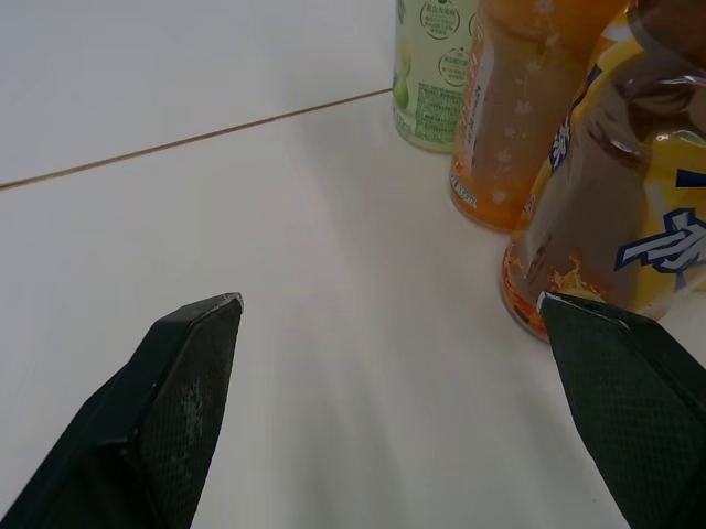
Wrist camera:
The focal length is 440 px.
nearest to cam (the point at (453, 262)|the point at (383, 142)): The point at (453, 262).
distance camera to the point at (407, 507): 0.149 m.
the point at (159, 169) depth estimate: 0.251 m.
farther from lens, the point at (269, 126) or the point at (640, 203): The point at (269, 126).
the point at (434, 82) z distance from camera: 0.212 m.
